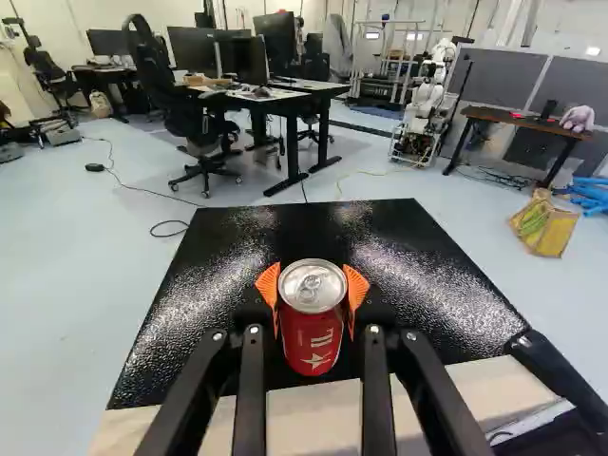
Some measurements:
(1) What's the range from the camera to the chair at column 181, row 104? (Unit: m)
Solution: 1.59 m
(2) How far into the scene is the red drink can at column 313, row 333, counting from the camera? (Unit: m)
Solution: 0.17 m
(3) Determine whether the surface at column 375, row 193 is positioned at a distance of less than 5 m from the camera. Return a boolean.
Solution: True
